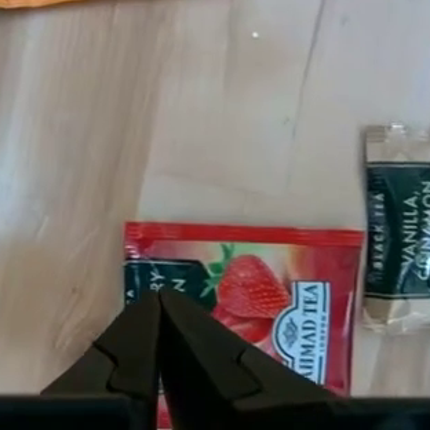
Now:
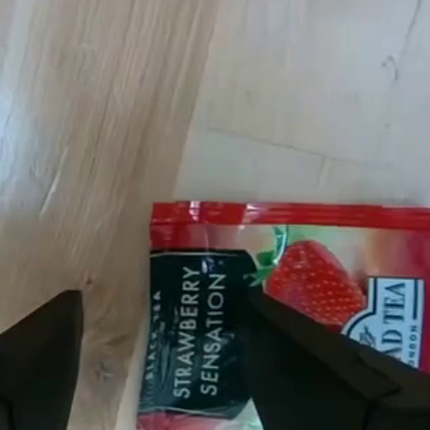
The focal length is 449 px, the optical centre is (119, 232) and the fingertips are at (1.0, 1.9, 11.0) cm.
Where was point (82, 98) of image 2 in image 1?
[65, 153]
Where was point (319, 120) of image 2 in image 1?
[241, 166]
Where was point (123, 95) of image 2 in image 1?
[95, 150]
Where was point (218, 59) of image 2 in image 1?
[163, 124]
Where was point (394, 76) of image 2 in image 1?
[292, 131]
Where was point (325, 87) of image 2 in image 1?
[243, 142]
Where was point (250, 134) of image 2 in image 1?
[190, 176]
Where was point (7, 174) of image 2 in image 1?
[11, 210]
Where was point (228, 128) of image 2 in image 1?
[173, 172]
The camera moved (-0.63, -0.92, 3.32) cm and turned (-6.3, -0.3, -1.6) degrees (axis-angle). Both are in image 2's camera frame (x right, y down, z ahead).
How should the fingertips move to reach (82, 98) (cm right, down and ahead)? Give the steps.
Same point in image 1: (65, 153)
Lens distortion: small
With the camera's turn undone = (65, 153) rotated by (6.3, 0.3, 1.6) degrees = (69, 99)
Disparity in x = 69 - 82 = -13 px
Pixels from centre = 69 - 119 = -50 px
Depth = (focal length * move right - pixels from centre * move ahead) / disparity = (449 * (-0.63) - (-50) * 3.32) / (-13) = (-282.87 - (-166)) / (-13) = -116.87 / (-13) = 9.0 cm
Right of the camera = (x - centre x) * depth / focal length = (82 - 119) * 9.0 / 449 = -0.7 cm
Down from the camera = (y - centre y) * depth / focal length = (98 - 232) * 9.0 / 449 = -2.7 cm
From the fingertips = (right, down, depth) - fingertips = (-0.7, -2.7, 9.0) - (1.0, 1.9, 11.0) = (-1.7, -4.6, -2.0) cm
Is that point where the fingertips would close? no
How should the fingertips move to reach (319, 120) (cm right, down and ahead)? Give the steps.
Same point in image 1: (241, 166)
Lens distortion: small
With the camera's turn undone = (241, 166) rotated by (6.3, 0.3, 1.6) degrees = (249, 118)
Disparity in x = 249 - 319 = -70 px
Pixels from centre = 249 - 119 = 130 px
Depth = (focal length * move right - pixels from centre * move ahead) / disparity = (449 * (-0.63) - 130 * 3.32) / (-70) = (-282.87 - 431.6) / (-70) = -714.47 / (-70) = 10.2 cm
Right of the camera = (x - centre x) * depth / focal length = (319 - 119) * 10.2 / 449 = 4.5 cm
Down from the camera = (y - centre y) * depth / focal length = (120 - 232) * 10.2 / 449 = -2.5 cm
From the fingertips = (right, down, depth) - fingertips = (4.5, -2.5, 10.2) - (1.0, 1.9, 11.0) = (3.5, -4.4, -0.8) cm
Is that point where the fingertips would close? no
